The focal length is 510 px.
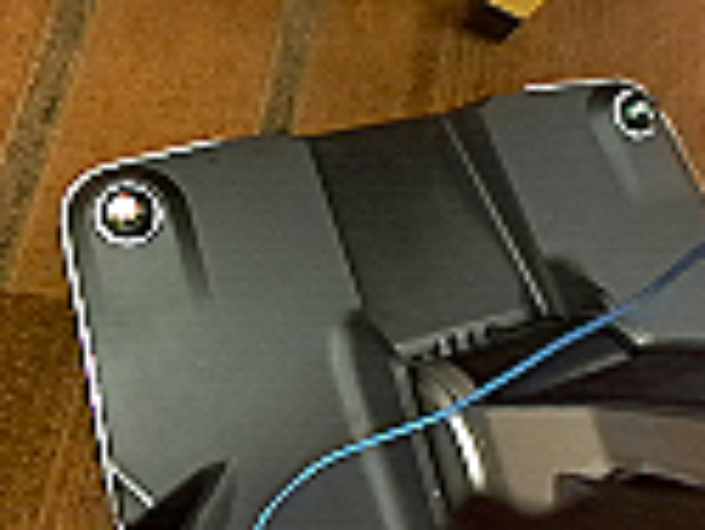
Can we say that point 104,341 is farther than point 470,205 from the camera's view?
No

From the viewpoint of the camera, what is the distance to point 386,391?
0.407m

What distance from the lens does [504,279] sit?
0.528m

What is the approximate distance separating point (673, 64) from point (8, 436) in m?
1.273

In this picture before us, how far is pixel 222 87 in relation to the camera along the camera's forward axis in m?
0.744

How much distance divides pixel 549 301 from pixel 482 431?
0.216 meters

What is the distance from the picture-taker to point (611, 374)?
1.141 ft

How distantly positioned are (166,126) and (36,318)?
0.310m

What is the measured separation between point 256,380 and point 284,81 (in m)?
0.530

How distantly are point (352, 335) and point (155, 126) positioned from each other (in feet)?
1.514

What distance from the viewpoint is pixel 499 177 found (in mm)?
539

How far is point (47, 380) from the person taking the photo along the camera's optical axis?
0.616m

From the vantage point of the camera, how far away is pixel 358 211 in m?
0.510

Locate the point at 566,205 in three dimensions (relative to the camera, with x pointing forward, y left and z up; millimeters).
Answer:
(545, -218, 61)

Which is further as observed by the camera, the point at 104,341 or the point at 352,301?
the point at 352,301

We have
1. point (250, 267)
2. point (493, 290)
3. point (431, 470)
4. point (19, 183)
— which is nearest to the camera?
point (431, 470)

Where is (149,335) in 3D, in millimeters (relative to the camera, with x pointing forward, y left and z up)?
(394, 161, -56)

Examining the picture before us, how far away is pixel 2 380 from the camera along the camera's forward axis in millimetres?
603

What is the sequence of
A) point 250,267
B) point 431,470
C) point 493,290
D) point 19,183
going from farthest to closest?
point 19,183 → point 493,290 → point 250,267 → point 431,470

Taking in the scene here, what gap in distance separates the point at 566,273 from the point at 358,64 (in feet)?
1.587

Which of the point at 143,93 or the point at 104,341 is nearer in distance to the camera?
the point at 104,341

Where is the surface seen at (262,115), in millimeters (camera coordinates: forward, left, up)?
(765, 137, 227)

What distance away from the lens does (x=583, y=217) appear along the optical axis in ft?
1.797
